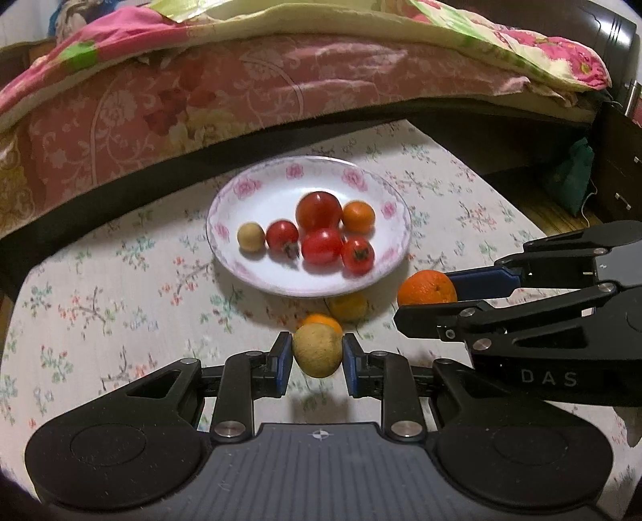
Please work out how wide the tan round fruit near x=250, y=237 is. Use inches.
around 1 in
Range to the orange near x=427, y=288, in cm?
around 16 cm
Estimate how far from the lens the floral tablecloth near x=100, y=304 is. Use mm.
around 223 mm
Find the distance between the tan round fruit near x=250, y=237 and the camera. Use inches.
around 10 in
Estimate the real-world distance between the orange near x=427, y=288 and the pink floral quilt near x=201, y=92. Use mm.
around 290 mm
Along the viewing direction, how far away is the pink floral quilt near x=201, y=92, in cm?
around 26 cm
